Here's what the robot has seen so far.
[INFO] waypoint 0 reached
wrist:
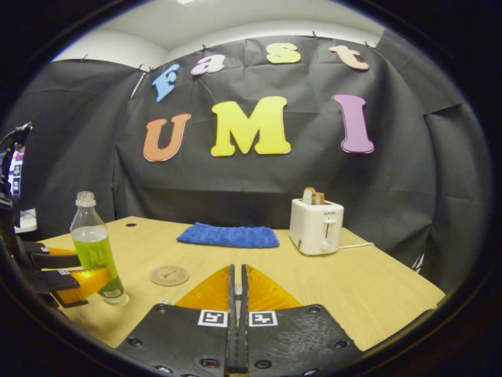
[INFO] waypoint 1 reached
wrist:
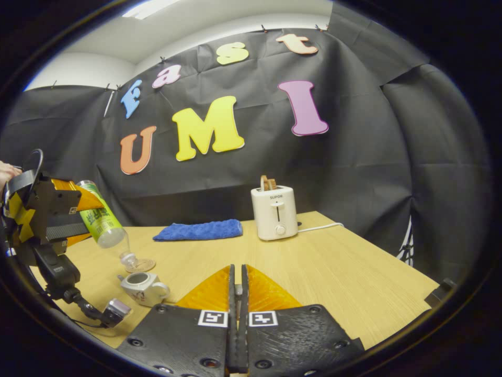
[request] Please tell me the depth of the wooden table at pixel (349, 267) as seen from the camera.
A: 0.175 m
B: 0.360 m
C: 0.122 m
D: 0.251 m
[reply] D
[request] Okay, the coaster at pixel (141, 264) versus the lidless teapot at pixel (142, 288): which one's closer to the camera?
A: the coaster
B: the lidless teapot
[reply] B
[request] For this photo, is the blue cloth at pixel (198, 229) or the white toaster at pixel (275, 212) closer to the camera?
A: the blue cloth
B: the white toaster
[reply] B
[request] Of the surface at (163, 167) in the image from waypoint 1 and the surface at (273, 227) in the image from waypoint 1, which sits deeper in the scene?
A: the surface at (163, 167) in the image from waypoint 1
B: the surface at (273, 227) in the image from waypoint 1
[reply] A
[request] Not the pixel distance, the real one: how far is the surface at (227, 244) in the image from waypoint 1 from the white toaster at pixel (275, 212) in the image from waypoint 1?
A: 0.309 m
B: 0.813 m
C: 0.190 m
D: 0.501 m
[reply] C
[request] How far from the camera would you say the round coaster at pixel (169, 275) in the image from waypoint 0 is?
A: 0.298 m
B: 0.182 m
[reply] A
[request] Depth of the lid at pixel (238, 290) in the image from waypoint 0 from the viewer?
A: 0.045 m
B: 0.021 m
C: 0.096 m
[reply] C
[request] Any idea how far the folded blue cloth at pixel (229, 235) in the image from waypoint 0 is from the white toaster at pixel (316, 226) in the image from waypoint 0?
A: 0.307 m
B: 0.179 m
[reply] A
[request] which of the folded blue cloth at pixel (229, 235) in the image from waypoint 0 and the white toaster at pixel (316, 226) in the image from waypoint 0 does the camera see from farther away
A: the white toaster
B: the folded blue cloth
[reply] B
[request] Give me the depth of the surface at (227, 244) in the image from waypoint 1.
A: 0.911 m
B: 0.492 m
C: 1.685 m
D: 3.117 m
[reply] B
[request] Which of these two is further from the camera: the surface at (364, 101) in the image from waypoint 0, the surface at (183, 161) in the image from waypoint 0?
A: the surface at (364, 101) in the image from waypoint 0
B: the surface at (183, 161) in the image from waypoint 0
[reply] B
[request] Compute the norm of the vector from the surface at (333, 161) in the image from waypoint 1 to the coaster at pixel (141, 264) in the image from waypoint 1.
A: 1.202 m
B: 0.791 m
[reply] B
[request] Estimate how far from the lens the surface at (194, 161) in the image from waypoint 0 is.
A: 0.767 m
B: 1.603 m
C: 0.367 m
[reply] A
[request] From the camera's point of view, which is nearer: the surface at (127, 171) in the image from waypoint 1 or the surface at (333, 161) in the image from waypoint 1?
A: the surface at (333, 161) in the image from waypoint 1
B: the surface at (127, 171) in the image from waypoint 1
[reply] A
